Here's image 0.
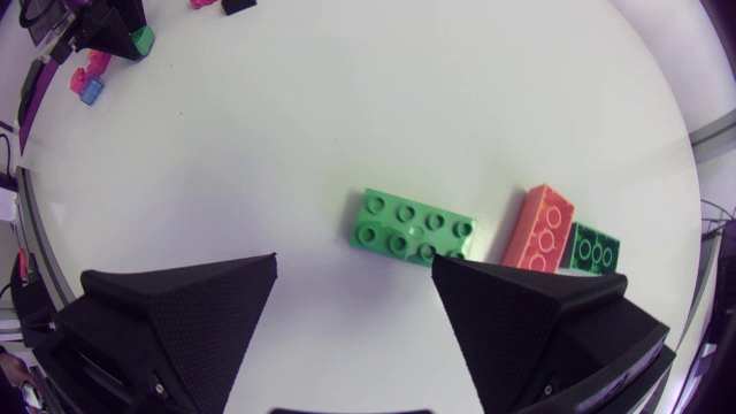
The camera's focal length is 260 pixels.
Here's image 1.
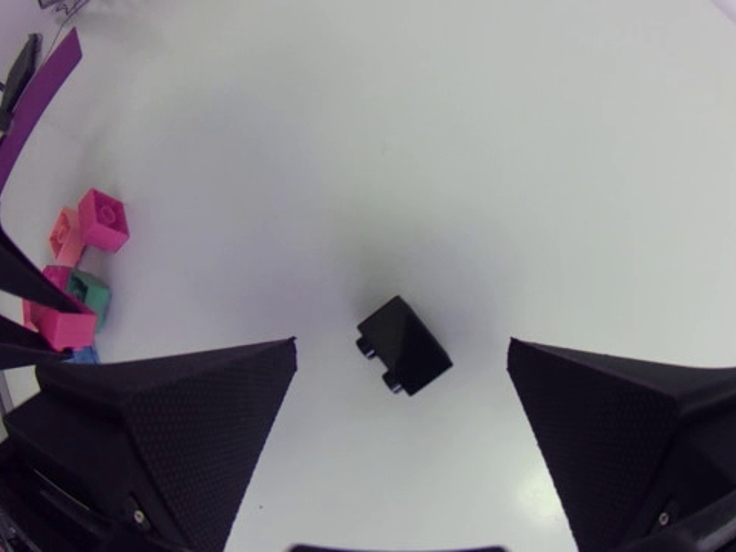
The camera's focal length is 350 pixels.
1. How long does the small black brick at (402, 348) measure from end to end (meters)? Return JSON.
{"result_m": 0.031}
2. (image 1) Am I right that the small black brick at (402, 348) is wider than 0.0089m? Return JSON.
{"result": true}
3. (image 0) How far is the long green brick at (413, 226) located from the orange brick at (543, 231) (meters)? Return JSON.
{"result_m": 0.082}
